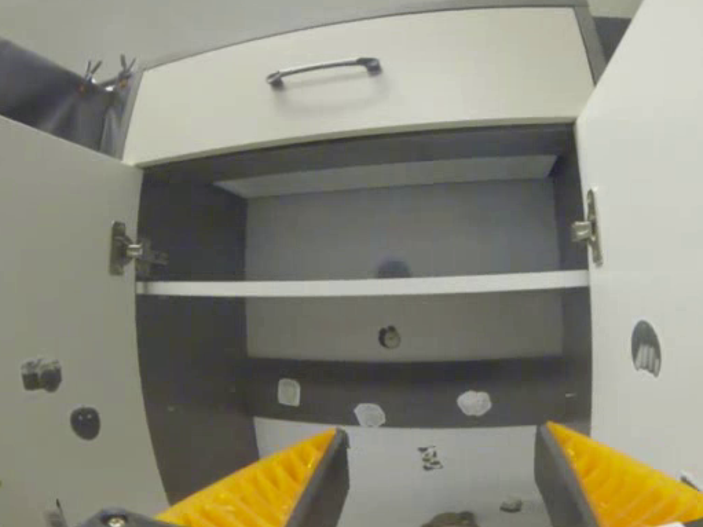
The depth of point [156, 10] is 136.1 cm.
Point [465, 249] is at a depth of 60.9 cm.
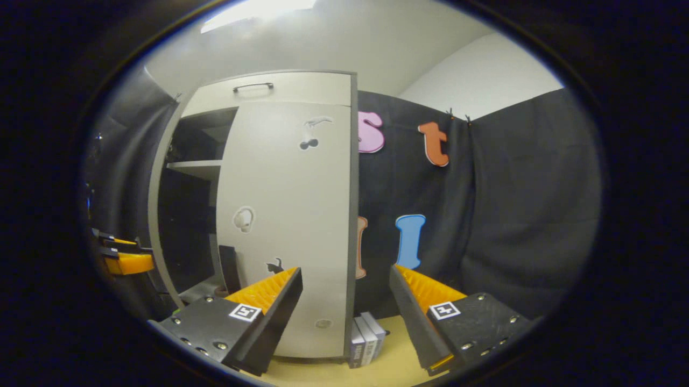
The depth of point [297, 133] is 31.2 cm.
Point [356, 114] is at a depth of 35.0 cm.
